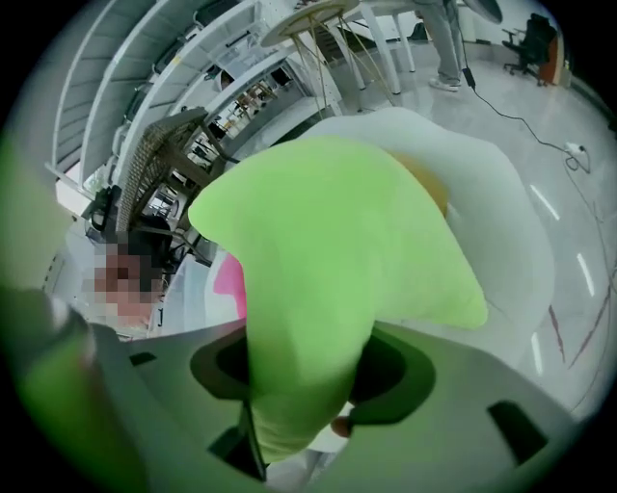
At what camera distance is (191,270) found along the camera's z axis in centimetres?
48.2

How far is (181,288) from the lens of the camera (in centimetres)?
60.6

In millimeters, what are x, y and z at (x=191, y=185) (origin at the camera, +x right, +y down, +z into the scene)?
(-1114, -565, 1065)

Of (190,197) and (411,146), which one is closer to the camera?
(411,146)

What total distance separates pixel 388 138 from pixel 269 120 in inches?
61.29

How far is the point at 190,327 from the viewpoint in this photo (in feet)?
1.131

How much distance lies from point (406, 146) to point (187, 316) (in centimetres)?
78.2

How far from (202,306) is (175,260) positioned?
98.3 centimetres

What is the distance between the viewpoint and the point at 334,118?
0.428m

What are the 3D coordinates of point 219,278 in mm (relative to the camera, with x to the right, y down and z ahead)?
(-238, 84, 335)

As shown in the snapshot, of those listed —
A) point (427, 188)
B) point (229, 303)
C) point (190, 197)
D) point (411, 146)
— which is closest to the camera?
point (427, 188)

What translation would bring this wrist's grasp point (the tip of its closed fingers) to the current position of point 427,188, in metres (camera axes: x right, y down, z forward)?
(0.225, -0.162, 0.114)

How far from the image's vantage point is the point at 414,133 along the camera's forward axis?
10.31 inches

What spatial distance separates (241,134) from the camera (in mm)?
1254

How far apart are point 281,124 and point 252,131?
1.760ft

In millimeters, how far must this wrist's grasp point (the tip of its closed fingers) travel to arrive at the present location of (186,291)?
545

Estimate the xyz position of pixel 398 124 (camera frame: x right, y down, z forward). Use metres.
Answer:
(0.232, -0.325, 0.286)

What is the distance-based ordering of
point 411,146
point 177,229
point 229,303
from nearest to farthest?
point 411,146 → point 229,303 → point 177,229

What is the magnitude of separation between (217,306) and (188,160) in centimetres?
56.3

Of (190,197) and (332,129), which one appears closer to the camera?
(332,129)

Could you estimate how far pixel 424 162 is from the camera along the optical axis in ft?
0.774

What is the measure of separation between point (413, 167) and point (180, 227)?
1.059 m

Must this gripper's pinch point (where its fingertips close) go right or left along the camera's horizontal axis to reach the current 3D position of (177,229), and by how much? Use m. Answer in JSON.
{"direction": "left", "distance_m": 0.781}

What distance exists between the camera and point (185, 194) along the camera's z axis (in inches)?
33.90

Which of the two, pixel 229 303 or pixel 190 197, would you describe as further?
pixel 190 197

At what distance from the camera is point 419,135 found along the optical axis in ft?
0.833

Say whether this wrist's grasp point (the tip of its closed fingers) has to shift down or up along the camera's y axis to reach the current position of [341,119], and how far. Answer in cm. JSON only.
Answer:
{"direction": "up", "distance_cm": 48.9}
